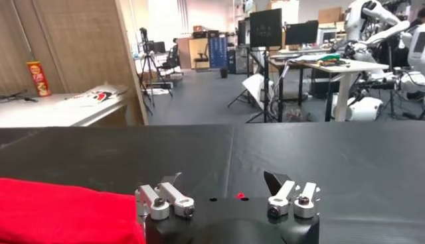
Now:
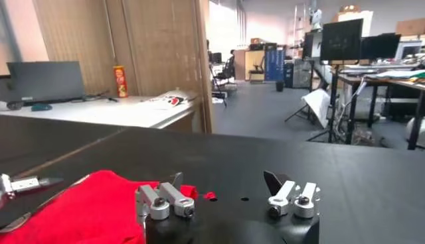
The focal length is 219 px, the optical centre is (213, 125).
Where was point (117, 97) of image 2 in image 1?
[38, 96]
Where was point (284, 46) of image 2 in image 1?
[226, 33]
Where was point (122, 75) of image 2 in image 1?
[40, 71]
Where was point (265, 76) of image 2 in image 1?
[210, 64]
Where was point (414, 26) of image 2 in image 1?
[331, 14]
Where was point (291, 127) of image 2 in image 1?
[234, 111]
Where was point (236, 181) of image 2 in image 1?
[139, 166]
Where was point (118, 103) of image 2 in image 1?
[38, 103]
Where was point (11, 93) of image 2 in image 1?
out of view
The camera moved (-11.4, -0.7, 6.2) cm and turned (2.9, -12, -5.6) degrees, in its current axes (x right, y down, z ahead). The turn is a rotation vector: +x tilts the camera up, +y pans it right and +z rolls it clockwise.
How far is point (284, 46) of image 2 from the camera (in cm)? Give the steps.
In image 1: (226, 33)
Lens distortion: small
Corrected for the turn = (226, 33) rotated by (-2.9, 12, 5.6) degrees = (281, 46)
Parallax in x = 281 − 284 = -3 px, too small to triangulate
Estimated depth ≈ 628.3 cm
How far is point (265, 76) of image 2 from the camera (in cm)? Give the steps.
In image 1: (210, 64)
Lens distortion: small
Corrected for the turn = (210, 64) rotated by (-2.9, 12, 5.6) degrees = (262, 77)
Parallax in x = 262 − 265 = -3 px, too small to triangulate
Estimated depth ≈ 663.8 cm
